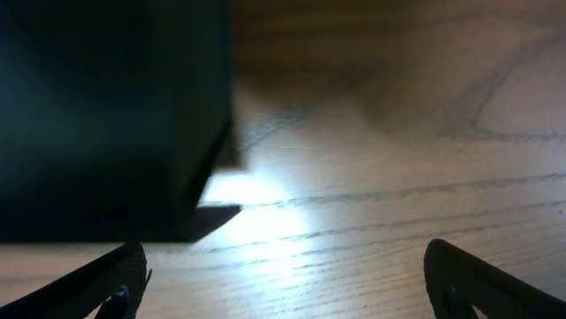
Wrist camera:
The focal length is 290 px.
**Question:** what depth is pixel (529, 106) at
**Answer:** 13.7 cm.

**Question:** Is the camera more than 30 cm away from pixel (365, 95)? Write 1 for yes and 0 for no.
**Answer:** 0

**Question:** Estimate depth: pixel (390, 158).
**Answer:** 14.1 cm.

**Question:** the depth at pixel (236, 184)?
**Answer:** 14.2 cm.

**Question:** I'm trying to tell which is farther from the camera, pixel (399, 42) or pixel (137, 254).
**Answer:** Pixel (399, 42).

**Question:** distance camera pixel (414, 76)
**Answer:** 12.9 cm.

